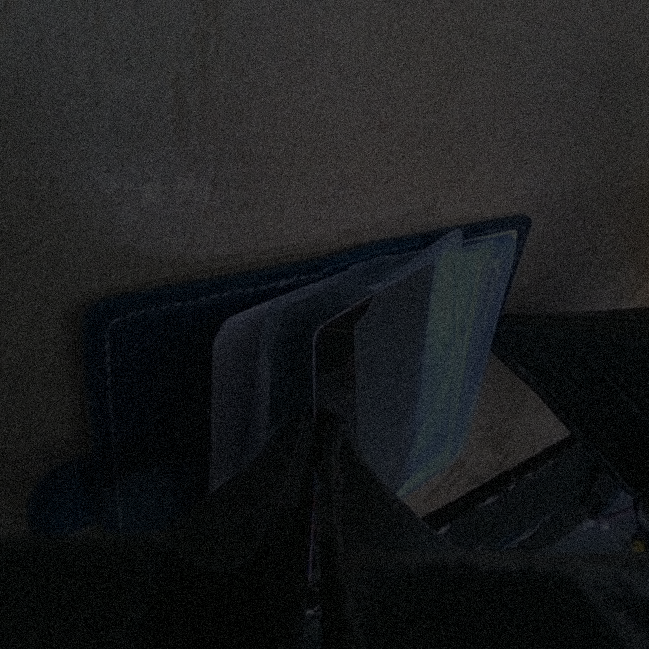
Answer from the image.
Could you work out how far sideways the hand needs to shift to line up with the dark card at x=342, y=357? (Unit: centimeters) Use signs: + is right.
+0.6
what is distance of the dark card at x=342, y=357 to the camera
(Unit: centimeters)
15.9
